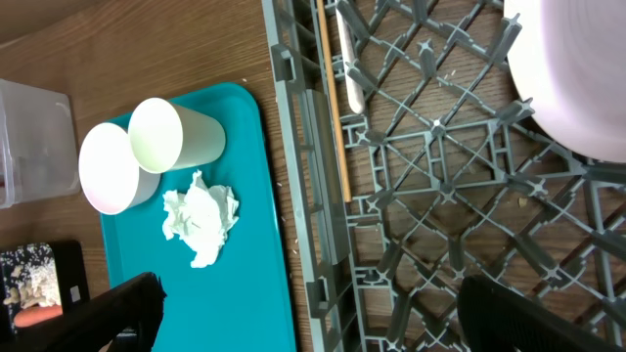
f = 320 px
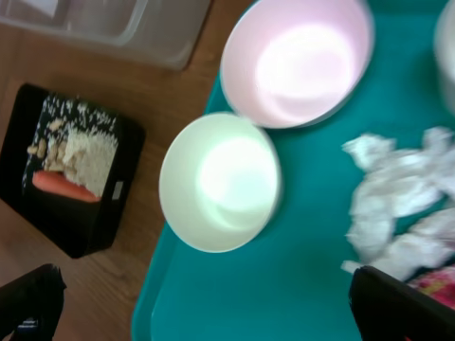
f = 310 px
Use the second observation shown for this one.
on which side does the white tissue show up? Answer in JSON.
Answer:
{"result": "right"}
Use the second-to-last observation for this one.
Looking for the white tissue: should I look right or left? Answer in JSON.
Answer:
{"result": "left"}
